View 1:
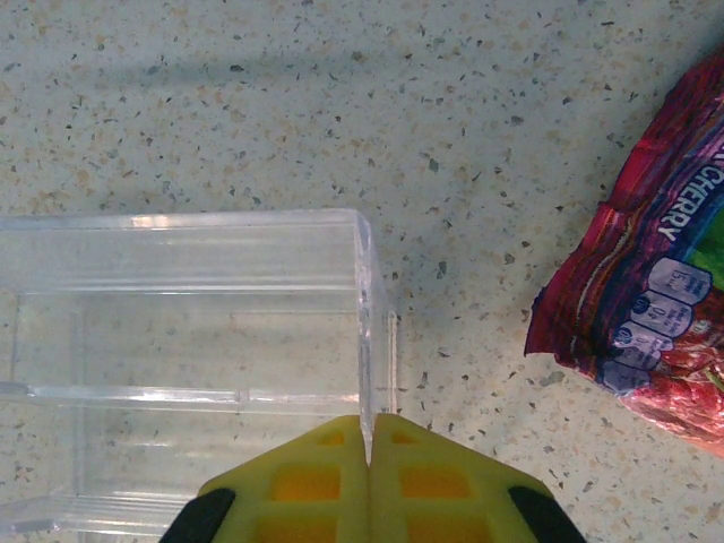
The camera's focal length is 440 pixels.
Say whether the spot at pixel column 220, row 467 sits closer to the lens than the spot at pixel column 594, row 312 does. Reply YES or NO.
NO
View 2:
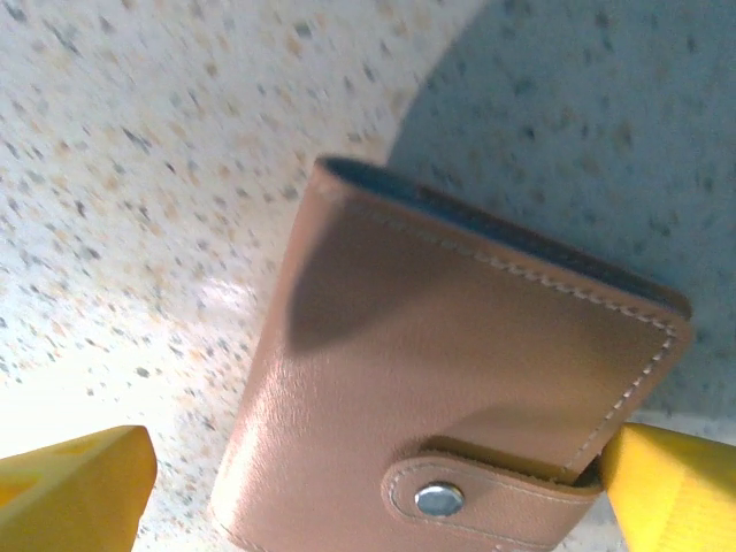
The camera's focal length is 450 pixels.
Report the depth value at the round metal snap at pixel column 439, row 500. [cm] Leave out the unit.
9.2
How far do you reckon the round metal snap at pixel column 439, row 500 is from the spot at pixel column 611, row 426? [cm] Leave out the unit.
3.7
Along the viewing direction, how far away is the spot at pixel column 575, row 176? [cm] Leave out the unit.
8.5
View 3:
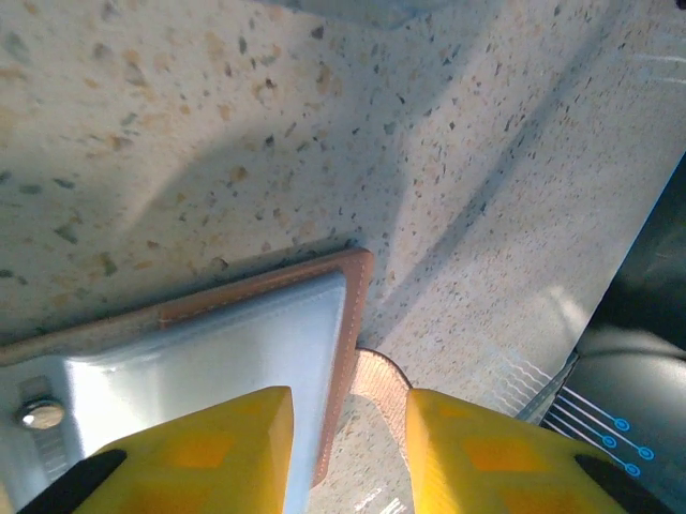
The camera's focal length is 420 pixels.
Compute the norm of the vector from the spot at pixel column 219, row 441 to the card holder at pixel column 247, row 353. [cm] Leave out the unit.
2.6
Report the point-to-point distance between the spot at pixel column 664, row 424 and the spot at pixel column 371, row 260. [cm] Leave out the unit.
62.1
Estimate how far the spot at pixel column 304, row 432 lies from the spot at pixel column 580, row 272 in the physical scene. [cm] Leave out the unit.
30.8
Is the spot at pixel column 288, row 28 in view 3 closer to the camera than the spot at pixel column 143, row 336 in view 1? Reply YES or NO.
YES
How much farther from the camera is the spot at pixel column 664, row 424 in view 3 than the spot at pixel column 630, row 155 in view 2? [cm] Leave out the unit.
45.4
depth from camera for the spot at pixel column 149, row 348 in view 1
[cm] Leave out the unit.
14.7
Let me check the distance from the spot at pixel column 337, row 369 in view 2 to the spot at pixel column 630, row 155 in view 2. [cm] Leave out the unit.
6.7
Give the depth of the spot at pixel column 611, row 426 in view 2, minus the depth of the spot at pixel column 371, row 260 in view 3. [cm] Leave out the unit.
-3.6
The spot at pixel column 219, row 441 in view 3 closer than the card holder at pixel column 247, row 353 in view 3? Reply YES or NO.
YES
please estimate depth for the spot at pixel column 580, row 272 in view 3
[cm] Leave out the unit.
34.9
